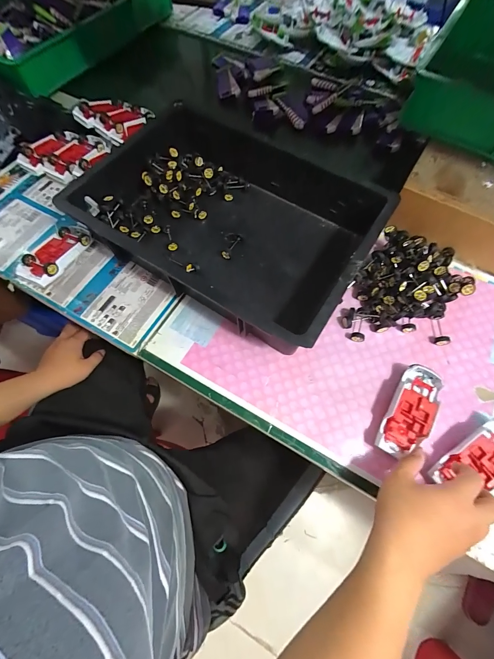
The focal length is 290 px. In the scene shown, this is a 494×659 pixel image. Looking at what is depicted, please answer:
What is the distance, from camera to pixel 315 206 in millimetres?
535

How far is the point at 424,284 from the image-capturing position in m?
0.429

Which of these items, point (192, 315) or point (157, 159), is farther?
point (157, 159)

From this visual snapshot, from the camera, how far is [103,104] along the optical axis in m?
0.615

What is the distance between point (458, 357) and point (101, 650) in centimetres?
51.5

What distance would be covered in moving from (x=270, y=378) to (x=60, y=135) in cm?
63.9

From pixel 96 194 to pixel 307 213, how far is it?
369 mm

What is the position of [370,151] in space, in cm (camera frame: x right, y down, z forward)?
(29.2, -41.5, 68.1)

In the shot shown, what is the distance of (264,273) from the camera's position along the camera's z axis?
19.87 inches

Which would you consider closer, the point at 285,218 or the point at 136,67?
the point at 285,218

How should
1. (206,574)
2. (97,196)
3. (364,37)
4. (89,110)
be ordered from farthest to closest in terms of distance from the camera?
(364,37)
(89,110)
(97,196)
(206,574)

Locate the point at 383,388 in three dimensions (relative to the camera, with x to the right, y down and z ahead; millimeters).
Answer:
(201, 88, 418)

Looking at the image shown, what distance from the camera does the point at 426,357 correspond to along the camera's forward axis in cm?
44.2

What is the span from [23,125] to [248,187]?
0.493 m

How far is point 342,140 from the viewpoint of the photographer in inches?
26.45

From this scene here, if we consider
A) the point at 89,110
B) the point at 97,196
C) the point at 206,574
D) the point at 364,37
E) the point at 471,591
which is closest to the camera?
the point at 206,574

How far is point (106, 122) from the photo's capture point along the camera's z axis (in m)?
0.599

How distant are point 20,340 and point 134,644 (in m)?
1.462

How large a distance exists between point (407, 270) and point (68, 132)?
69.3 cm

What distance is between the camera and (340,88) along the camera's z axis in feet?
2.376

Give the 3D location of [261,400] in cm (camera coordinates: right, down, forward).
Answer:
(2.1, 10.4, 41.5)

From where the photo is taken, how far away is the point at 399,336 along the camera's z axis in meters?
0.451

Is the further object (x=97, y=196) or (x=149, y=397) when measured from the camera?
(x=149, y=397)
